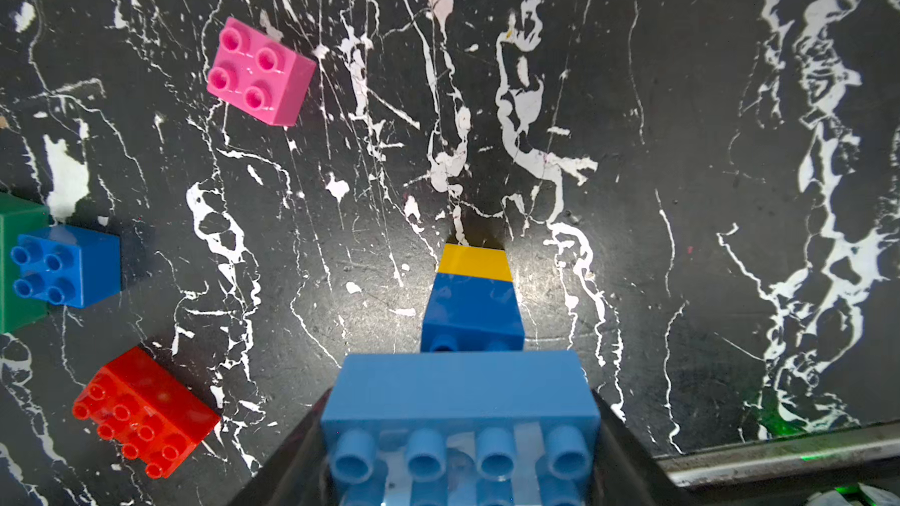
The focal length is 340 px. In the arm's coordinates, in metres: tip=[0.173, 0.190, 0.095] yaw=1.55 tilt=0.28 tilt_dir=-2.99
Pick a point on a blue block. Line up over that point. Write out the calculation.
Blue block: pixel (476, 301)
Going straight down, the gripper lands at: (469, 402)
Gap right in the image ≈ 0.001 m
Gap up in the image ≈ 0.013 m
Image right, in the arm's axes = (cos(yaw), sin(yaw)) = (cos(1.55), sin(1.55)) = (0.021, 1.000)
Image up, in the arm's axes = (-sin(yaw), cos(yaw)) = (-1.000, 0.021)
Move = gap right × image right + gap up × image up = 0.001 × (0.021, 1.000) + 0.013 × (-1.000, 0.021) = (-0.013, 0.001) m
Goal = tip + move = (0.173, 0.190) + (-0.013, 0.001) = (0.160, 0.191) m
Distance to move = √((-0.013)² + 0.001²) = 0.013 m
Lined up before moving (within 0.02 m)? 0.013 < 0.02, so yes
